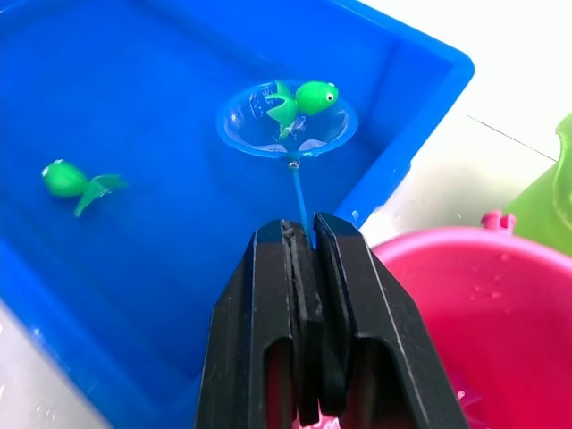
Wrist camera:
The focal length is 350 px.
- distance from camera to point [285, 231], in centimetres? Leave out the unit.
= 8
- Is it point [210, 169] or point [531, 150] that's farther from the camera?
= point [531, 150]
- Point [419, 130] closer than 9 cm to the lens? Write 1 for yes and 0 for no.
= 0
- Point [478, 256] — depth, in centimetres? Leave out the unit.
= 11
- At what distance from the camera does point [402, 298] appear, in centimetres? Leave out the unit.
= 6
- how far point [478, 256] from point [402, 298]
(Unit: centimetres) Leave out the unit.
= 7
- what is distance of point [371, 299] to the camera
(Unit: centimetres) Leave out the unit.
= 6
